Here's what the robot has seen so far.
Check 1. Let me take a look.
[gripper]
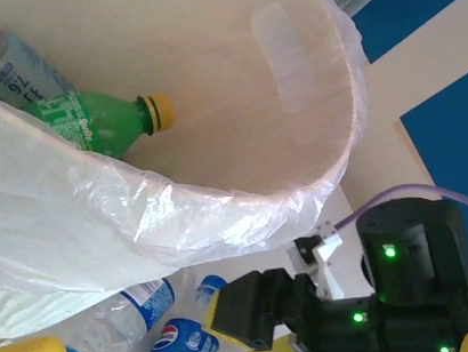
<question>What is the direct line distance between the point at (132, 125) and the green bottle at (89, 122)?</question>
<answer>3.6 cm.</answer>
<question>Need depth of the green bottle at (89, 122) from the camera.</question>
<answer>32.2 cm.</answer>
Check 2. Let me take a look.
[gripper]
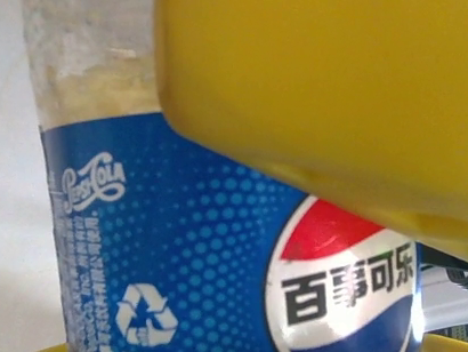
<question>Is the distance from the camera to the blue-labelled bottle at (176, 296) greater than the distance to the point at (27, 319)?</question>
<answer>No.</answer>
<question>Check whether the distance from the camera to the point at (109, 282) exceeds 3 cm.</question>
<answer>Yes.</answer>
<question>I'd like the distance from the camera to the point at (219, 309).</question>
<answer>5.4 cm.</answer>
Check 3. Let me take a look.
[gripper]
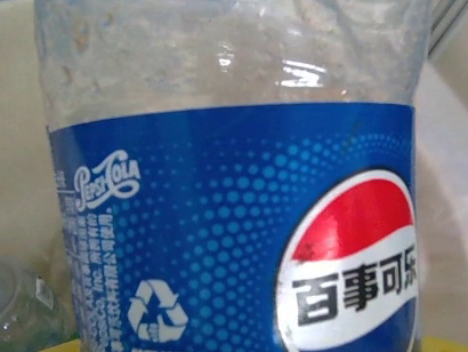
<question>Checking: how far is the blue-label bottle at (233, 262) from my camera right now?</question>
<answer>5.4 cm.</answer>
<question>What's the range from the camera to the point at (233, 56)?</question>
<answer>6.1 cm.</answer>
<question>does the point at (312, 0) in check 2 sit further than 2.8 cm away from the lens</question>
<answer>Yes.</answer>
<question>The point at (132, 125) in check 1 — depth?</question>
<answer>34.9 cm.</answer>
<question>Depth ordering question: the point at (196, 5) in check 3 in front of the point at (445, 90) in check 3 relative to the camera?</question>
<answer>Yes.</answer>
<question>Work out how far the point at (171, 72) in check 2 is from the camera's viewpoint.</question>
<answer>4.7 cm.</answer>
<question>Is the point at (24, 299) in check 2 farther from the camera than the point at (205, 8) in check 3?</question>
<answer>Yes.</answer>
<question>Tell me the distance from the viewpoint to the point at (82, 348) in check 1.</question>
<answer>35.6 cm.</answer>
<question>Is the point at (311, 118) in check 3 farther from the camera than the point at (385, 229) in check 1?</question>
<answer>No.</answer>
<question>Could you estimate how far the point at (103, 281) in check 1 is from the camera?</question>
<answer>19.1 cm.</answer>
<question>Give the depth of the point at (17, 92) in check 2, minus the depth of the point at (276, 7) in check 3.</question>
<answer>41.1 cm.</answer>
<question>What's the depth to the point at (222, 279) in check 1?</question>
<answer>47.5 cm.</answer>
